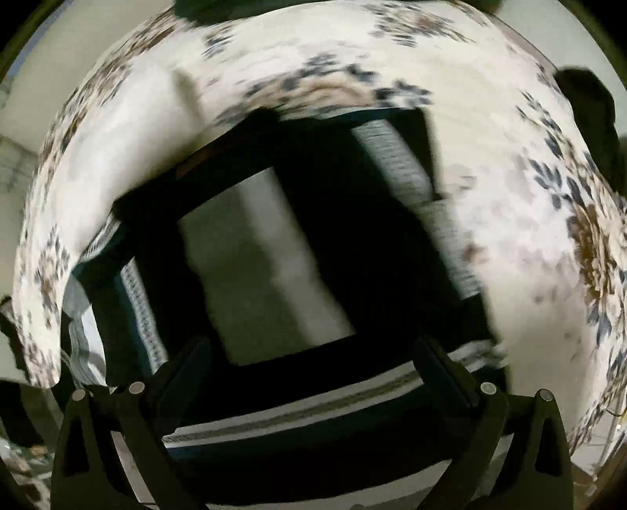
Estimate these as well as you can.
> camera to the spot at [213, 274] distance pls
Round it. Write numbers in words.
twenty centimetres
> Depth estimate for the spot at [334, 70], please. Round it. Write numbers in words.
twenty-one centimetres
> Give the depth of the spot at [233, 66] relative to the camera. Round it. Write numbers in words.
twenty-three centimetres
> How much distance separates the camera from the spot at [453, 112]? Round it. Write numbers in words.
nineteen centimetres
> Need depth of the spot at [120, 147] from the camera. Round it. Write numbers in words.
seventeen centimetres
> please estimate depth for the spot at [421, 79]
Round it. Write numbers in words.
twenty centimetres
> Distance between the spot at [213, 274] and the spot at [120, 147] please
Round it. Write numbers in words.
eighteen centimetres
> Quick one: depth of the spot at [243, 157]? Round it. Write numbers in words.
twenty-one centimetres
